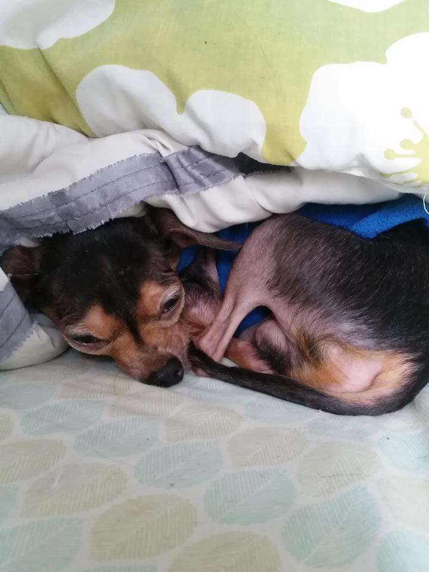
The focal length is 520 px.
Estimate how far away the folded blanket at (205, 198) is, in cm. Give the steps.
Opposite edges: (0, 196), (397, 196)
True span ≈ 21.3 cm
Span in pixels = 397 − 0 = 397 px
Distance from the camera = focal length × true span ÷ span in pixels = 520 × 21.3 ÷ 397 = 27.9 cm
